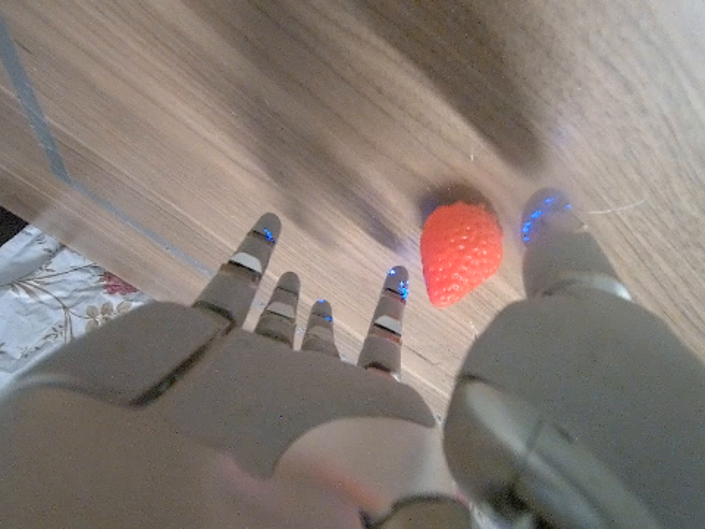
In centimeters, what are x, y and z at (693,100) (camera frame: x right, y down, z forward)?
(10.8, -4.8, 10.3)

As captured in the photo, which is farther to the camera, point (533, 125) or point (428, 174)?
point (428, 174)

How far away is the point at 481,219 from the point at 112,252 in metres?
0.499

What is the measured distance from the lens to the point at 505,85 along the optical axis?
0.121m

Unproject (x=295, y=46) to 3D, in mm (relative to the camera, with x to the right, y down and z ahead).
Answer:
(-24, -85, 143)

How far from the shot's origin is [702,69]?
9.7 centimetres

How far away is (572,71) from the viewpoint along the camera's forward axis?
110mm

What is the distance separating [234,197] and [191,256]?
0.476 feet

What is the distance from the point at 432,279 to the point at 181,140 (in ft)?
0.602

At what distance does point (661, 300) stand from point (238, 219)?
0.886 ft

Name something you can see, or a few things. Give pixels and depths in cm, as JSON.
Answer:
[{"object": "strawberry", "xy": [457, 250], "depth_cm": 14.4}]

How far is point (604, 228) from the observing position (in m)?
0.146

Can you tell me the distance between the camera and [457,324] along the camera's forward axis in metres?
0.248

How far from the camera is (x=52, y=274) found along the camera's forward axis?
0.527 metres

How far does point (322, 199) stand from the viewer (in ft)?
0.678

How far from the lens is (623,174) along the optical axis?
126mm

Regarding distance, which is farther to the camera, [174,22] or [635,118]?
[174,22]

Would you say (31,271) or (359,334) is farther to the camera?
(31,271)
